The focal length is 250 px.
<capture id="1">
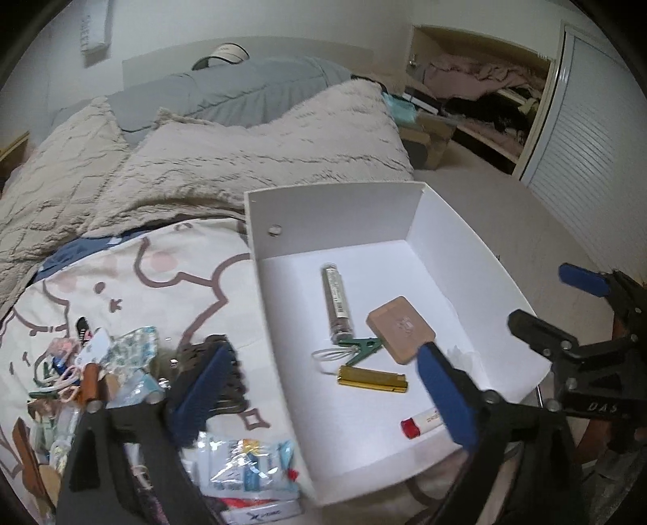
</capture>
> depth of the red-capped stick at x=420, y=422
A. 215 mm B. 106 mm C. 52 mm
A.
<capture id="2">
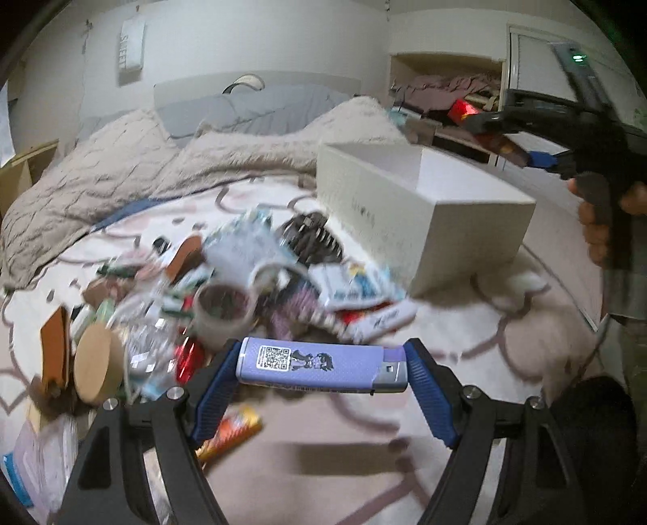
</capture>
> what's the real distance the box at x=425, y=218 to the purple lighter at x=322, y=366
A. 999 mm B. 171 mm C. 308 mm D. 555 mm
B.
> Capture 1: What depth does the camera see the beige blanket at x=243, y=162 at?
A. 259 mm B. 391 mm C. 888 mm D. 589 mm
B.
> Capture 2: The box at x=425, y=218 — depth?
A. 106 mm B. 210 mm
B.
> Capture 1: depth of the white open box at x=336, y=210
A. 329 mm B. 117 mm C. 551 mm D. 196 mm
A.
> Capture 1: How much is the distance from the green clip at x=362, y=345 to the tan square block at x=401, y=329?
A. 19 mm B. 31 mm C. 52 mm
C.
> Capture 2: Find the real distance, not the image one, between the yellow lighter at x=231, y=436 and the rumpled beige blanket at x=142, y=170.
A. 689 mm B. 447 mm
A.
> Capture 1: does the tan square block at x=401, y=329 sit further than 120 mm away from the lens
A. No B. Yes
B.
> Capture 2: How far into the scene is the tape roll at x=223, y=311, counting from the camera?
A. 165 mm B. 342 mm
A.
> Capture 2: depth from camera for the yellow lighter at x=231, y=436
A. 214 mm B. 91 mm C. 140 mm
C.
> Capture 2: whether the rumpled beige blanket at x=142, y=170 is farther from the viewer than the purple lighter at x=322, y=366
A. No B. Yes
B.
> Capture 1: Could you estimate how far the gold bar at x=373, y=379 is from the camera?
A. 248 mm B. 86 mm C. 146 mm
A.
